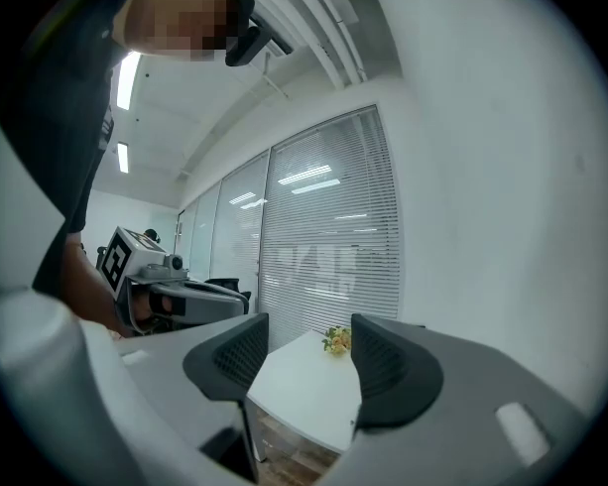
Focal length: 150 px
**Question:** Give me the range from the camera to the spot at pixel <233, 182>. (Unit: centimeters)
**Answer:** 197 cm

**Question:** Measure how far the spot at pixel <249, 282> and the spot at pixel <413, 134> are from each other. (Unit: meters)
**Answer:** 1.86 m

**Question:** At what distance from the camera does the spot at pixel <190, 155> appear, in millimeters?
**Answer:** 2878 mm

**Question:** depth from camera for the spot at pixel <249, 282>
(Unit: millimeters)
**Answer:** 1478 mm

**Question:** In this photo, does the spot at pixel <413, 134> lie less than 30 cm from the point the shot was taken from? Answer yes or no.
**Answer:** No

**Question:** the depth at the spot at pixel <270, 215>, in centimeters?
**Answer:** 141 cm

